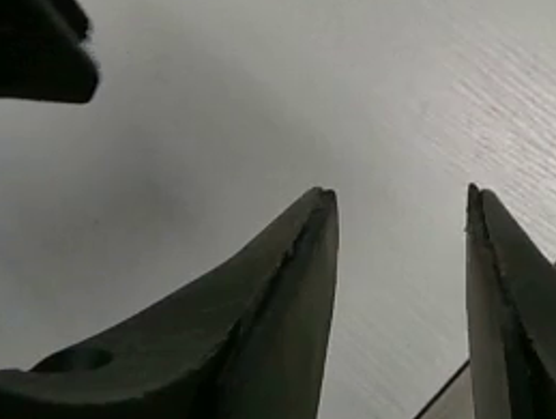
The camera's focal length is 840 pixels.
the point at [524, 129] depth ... 14.8 inches.
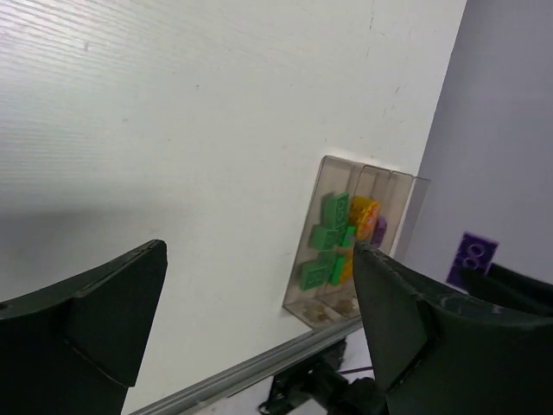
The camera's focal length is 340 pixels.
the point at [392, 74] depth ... 19.7 inches.
